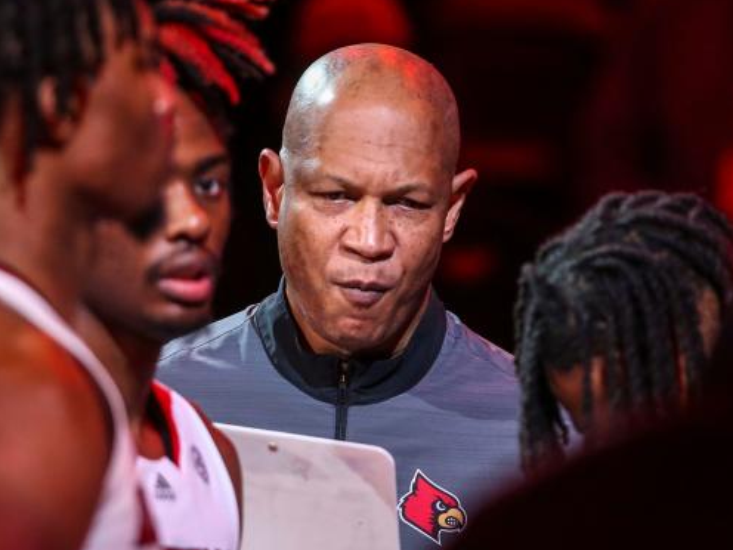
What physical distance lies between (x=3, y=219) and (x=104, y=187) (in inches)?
5.4

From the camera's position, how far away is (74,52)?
4.46m

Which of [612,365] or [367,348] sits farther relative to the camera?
[367,348]

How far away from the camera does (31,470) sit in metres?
4.03

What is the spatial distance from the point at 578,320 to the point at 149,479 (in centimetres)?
63

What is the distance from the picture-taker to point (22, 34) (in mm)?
4435

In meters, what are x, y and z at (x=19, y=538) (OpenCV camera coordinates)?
(-0.36, 0.27, 4.02)

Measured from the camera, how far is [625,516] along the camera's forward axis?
134 inches

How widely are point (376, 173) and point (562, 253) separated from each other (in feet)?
4.40

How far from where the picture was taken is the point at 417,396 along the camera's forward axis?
23.9 feet

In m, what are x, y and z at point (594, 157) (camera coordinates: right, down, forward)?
(0.72, -0.37, 12.24)

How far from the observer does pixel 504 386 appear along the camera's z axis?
7.44 m

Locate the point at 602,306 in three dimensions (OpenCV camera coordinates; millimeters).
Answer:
(327, 44, 5398)

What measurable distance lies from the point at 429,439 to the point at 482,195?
19.2 feet

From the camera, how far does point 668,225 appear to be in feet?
19.2

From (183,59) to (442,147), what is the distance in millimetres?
1489

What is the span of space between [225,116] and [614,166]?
626 cm

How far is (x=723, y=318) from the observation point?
5.58m

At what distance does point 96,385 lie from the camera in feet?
14.1

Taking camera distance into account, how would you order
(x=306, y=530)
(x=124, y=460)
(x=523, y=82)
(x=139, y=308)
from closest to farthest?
1. (x=124, y=460)
2. (x=139, y=308)
3. (x=306, y=530)
4. (x=523, y=82)

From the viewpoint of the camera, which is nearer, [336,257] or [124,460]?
[124,460]

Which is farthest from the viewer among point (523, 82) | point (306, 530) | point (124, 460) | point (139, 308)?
point (523, 82)

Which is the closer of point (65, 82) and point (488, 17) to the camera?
point (65, 82)
